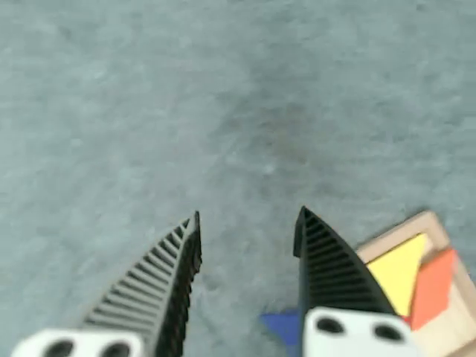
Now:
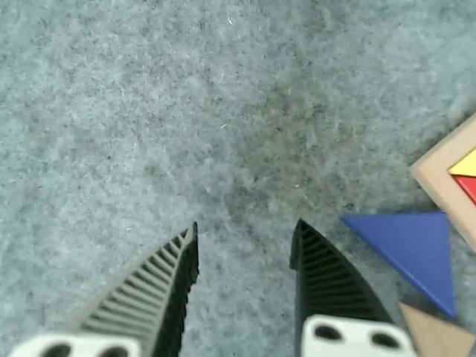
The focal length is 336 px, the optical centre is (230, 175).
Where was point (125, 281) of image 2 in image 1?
on the gripper
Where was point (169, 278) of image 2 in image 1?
on the gripper
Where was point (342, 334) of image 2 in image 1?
on the gripper
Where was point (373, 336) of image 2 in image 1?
on the gripper
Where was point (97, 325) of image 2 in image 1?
on the gripper
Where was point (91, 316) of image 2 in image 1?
on the gripper
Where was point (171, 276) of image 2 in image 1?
on the gripper
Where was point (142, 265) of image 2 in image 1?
on the gripper
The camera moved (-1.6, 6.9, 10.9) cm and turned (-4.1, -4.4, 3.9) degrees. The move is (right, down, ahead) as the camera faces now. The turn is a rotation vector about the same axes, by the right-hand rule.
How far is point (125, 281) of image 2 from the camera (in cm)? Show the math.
In image 1: it moves with the camera, so can't triangulate
Depth by eye ≈ 9.2 cm
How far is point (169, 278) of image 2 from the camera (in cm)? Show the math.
In image 1: it moves with the camera, so can't triangulate
Depth by eye ≈ 9.3 cm
